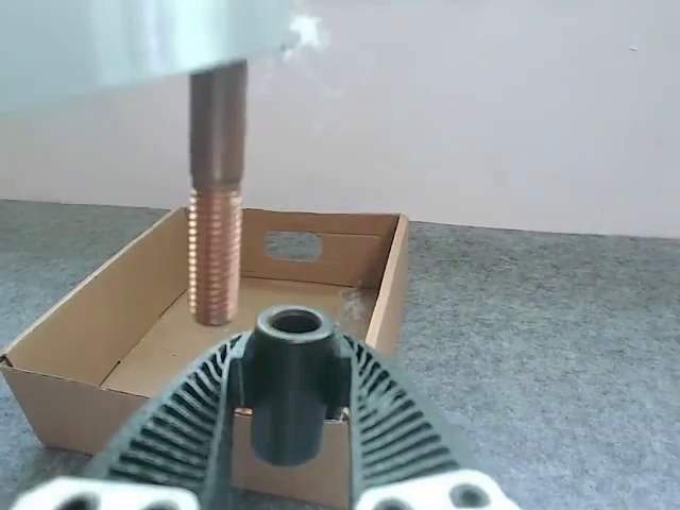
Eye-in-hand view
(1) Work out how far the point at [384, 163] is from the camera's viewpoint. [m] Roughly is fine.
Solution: 0.44
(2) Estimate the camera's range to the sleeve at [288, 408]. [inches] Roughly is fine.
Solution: 4
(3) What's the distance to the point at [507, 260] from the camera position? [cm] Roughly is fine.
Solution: 39
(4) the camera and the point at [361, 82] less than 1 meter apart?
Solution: Yes
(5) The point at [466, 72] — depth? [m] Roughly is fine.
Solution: 0.38
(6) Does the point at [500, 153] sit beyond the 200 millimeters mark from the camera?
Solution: Yes
